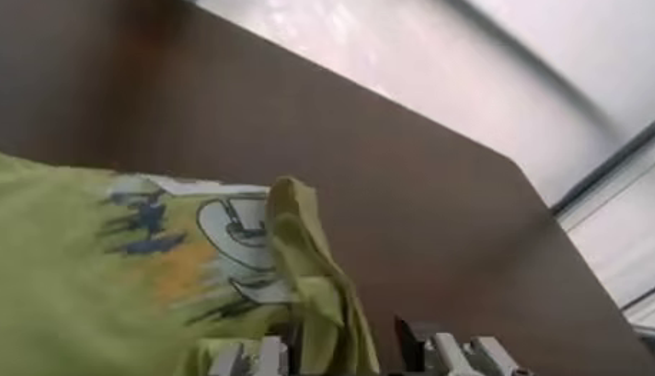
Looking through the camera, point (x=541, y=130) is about 40.5in away.
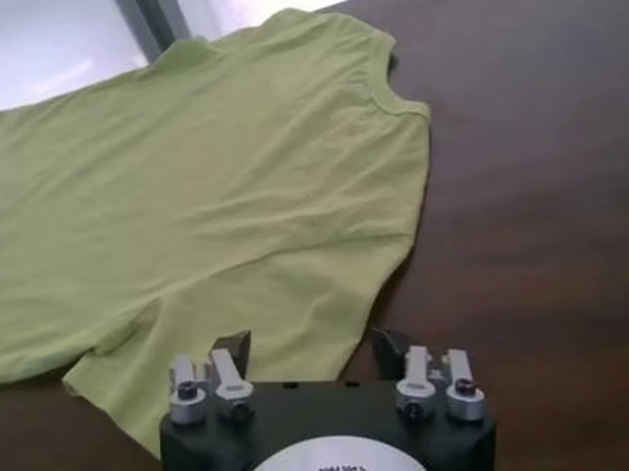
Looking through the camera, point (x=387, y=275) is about 9.8in away.
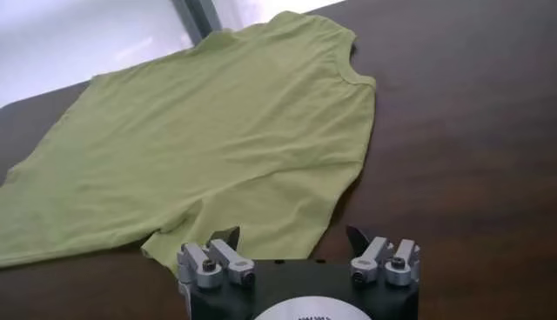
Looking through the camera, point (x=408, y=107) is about 12.5in away.
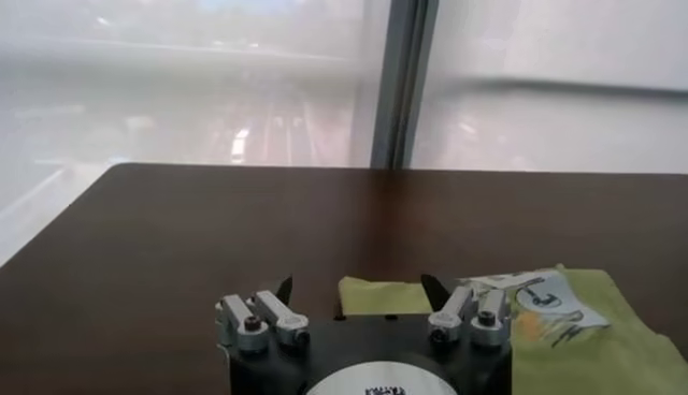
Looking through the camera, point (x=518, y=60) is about 29.5in away.
